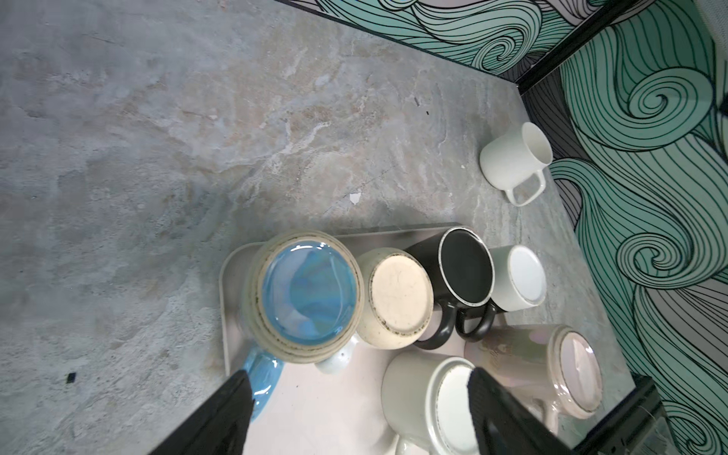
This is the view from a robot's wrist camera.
### Where along the depth axis is the white mug near <511, 162>, counting from the camera?
450 mm

### Where along the depth axis is the blue-glazed mug near <311, 291>, counting from the camera?
172 mm

### Where along the depth axis is pixel <377, 331>, counting from the camera?
211 mm

### Where along the depth axis is pixel <632, 284>, counting from the camera?
575 mm

### Where along the depth axis is pixel <602, 215>, counting from the camera?
611 mm

### Where along the depth axis is pixel <311, 197>, counting from the camera?
322 mm

### Distance between the blue-glazed mug near <311, 291> and the white mug near <511, 162> please
439 mm

### What depth does the camera see pixel <256, 111> at?
323 mm

